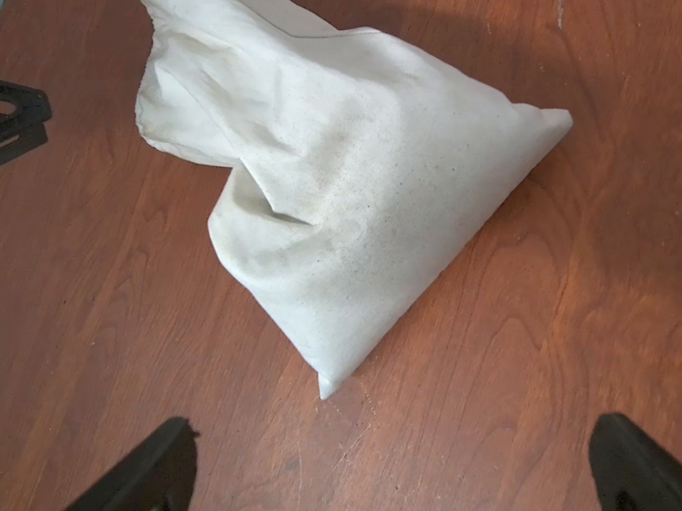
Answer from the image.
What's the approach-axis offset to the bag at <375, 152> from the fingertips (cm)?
10.3 cm
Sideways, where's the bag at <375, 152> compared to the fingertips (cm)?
Left: 1.1 cm
